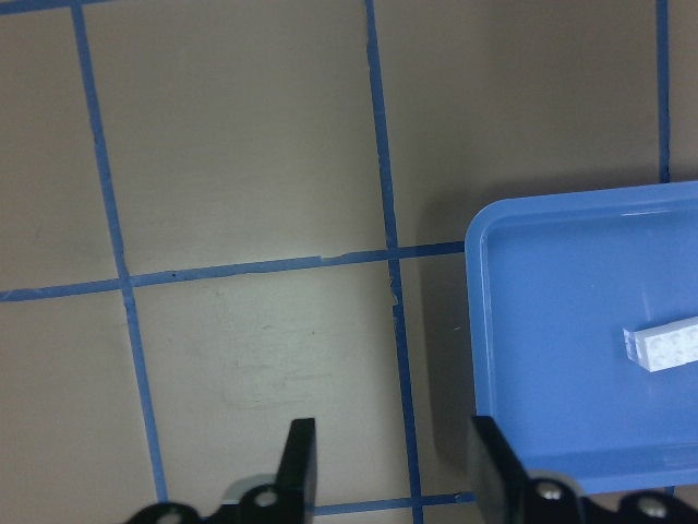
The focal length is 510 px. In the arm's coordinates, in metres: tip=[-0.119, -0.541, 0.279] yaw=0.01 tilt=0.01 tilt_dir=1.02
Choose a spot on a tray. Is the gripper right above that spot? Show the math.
Tray: at (570, 270)
Spot straight below the gripper: (365, 295)
Offset right in the picture ≈ 0.181 m
Offset up in the picture ≈ 0.018 m
Picture right, in the arm's axes = (cos(yaw), sin(yaw)) = (cos(0.01), sin(0.01)) = (1.000, 0.010)
Picture up, in the arm's axes = (-sin(yaw), cos(yaw)) = (-0.010, 1.000)
Move = offset right * picture right + offset up * picture up = 0.181 * (1.000, 0.010) + 0.018 * (-0.010, 1.000) = (0.181, 0.020) m
New position = tip + move = (-0.119, -0.541) + (0.181, 0.020) = (0.062, -0.521) m
Distance to move = sqrt(0.181^2 + 0.020^2) = 0.182 m
Lined up (within 0.02 m)? 0.182 >= 0.02, so no
